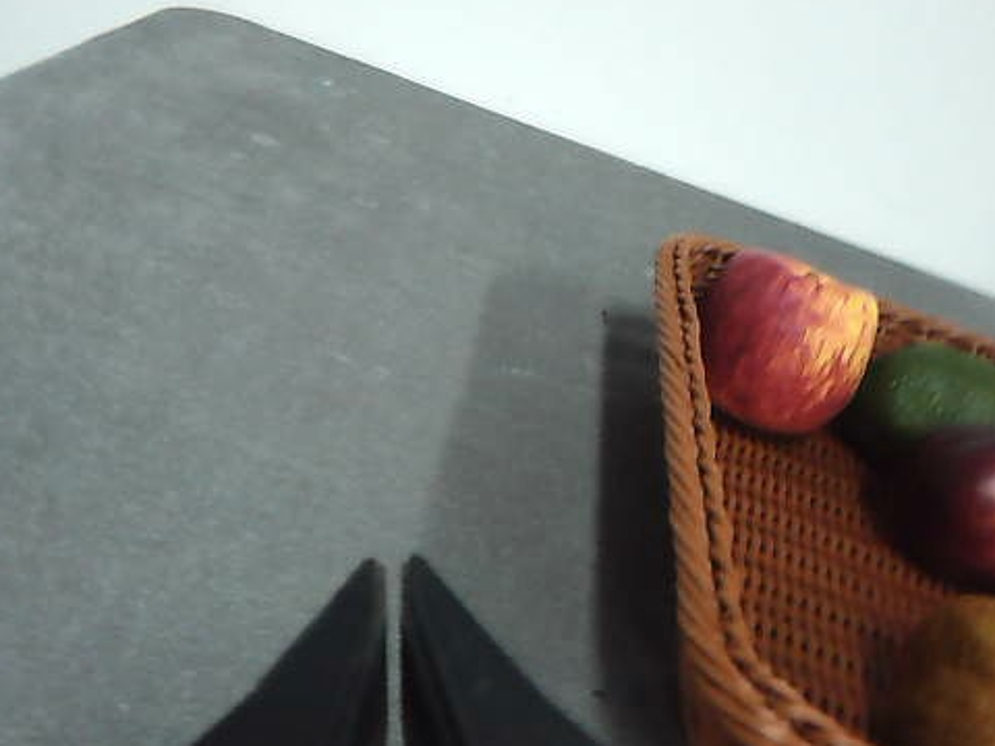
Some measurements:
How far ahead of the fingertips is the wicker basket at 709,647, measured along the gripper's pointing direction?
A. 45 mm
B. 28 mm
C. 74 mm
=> C
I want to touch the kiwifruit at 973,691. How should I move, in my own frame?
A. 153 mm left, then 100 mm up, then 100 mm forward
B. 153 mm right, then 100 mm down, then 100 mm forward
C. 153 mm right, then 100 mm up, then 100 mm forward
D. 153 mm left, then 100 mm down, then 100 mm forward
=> B
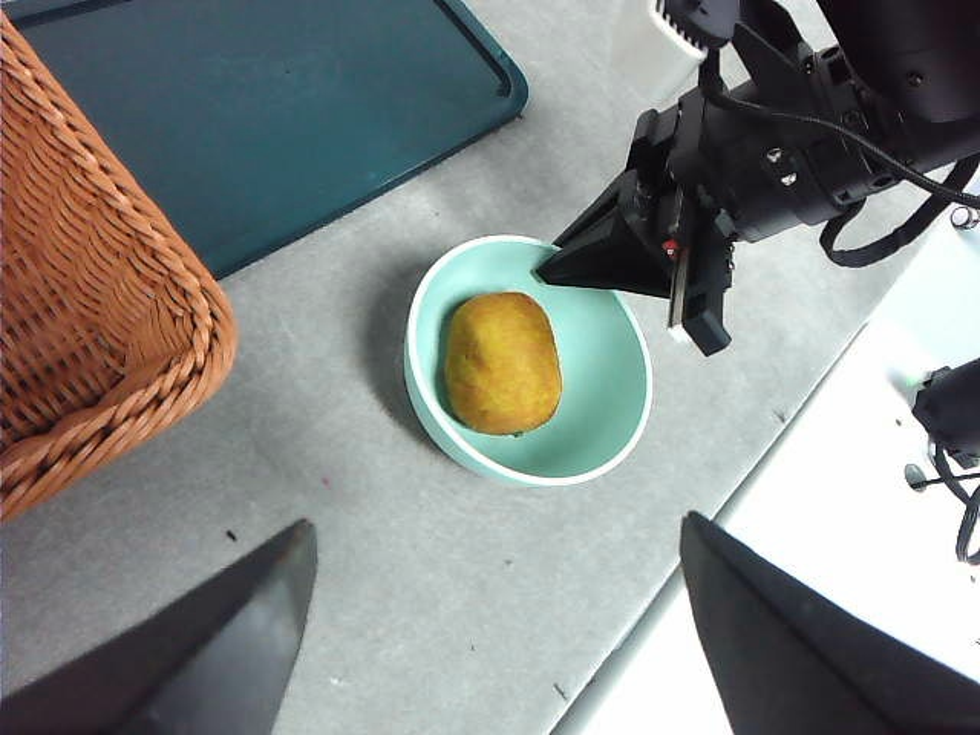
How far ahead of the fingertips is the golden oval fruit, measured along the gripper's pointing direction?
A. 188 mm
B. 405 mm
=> A
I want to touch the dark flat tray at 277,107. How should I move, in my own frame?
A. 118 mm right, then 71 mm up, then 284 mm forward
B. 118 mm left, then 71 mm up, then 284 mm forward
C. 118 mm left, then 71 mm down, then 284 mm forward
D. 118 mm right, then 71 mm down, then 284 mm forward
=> B
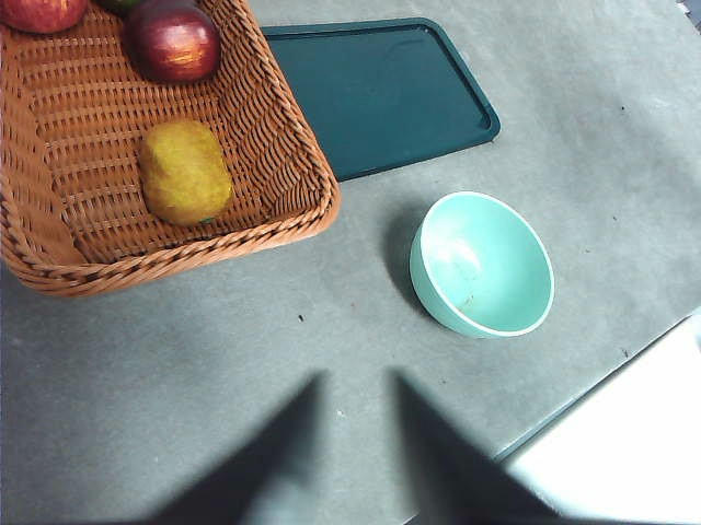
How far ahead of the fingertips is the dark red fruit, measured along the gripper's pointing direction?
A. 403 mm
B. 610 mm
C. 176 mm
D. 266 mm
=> D
